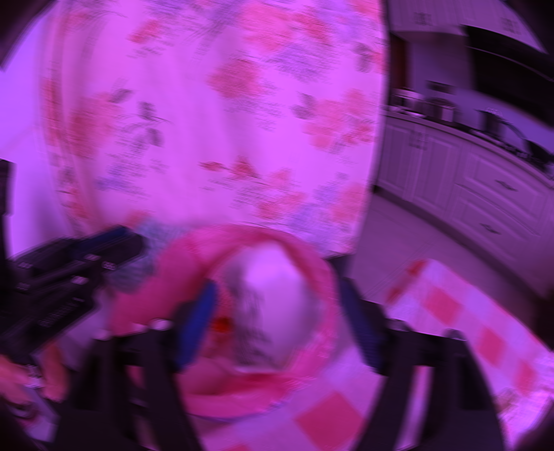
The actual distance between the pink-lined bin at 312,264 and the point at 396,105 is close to 1895 mm.
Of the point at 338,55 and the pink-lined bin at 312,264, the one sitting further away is the point at 338,55.
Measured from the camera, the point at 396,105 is 1411 mm away.
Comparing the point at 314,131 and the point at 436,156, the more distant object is the point at 436,156.
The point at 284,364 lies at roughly 111 mm from the camera.
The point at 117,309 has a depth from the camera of 172 mm.
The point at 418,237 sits 1313 mm from the camera.
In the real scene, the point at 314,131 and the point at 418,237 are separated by 1350 mm, point to point.
